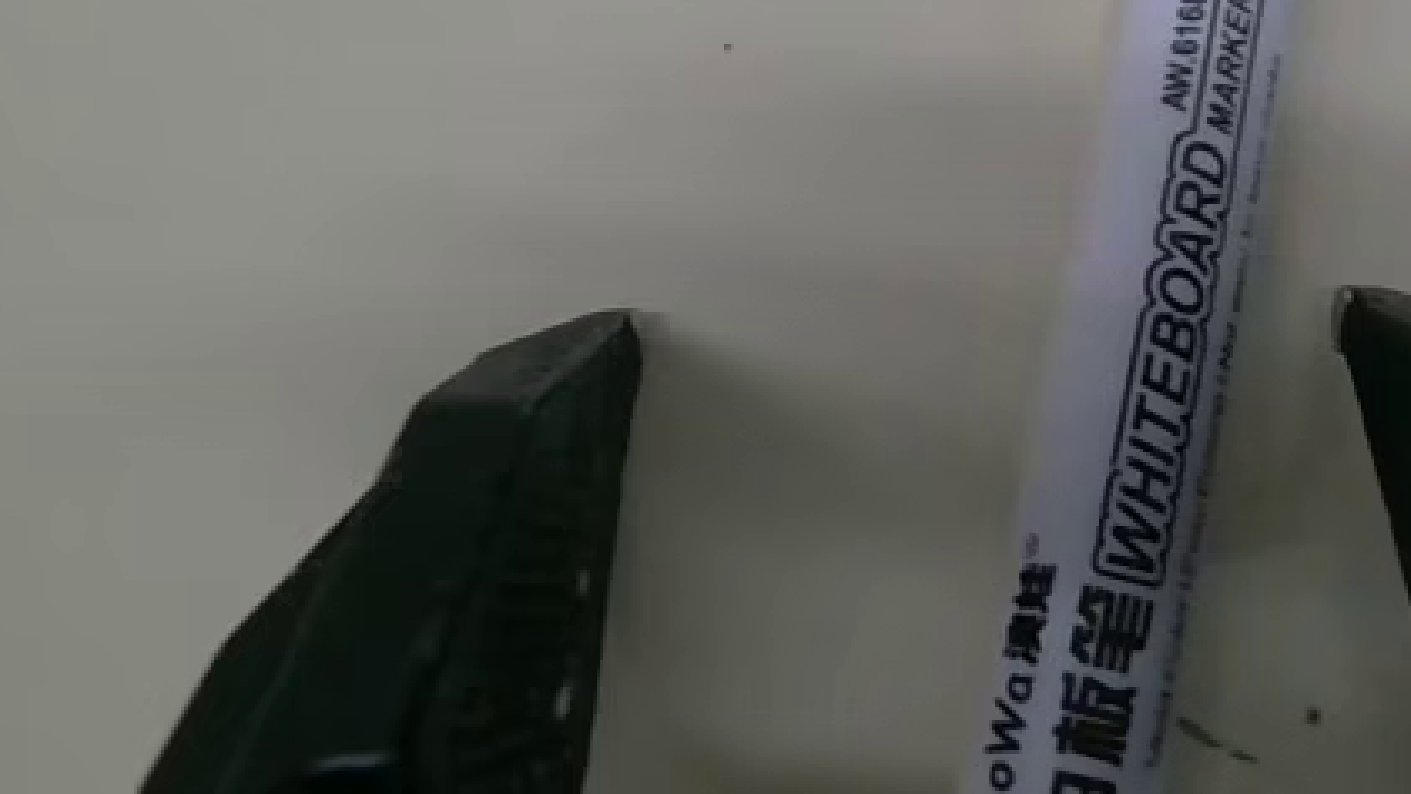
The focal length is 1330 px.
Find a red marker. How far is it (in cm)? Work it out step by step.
Location: (1141, 507)
Endpoints: (1047, 376), (1214, 411)
Size in pixels = √((1214 − 1047)² + (411 − 376)²) = 171 px
Actual size ≈ 1.3 cm
Depth = focal length × actual size ÷ size in pixels = 1330 × 1.3 ÷ 171 = 10.1 cm
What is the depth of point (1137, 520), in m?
0.096
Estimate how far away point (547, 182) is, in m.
0.113
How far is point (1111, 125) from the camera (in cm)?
10.7
